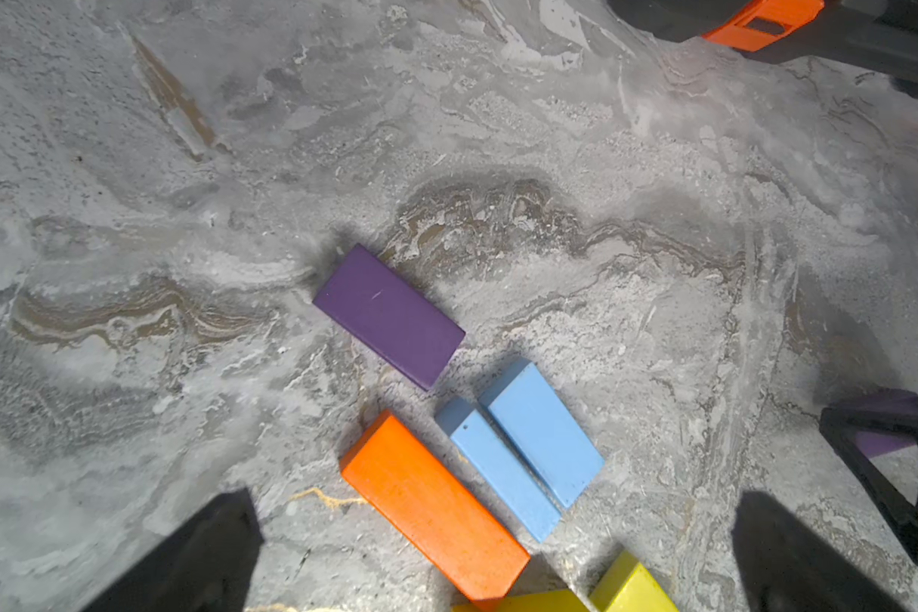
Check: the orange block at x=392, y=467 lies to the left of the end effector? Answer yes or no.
Yes.
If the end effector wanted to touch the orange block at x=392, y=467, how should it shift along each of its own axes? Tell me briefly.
Go 4.1 centimetres left, 8.2 centimetres down and 8.2 centimetres forward.
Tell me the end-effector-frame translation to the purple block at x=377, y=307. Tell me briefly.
Go 4.8 centimetres left, 3.0 centimetres down and 11.2 centimetres forward.
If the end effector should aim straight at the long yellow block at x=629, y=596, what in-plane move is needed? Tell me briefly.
That's 6.4 centimetres right and 16.1 centimetres down.
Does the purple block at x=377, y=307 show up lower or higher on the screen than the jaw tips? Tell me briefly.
The purple block at x=377, y=307 is higher in the picture.
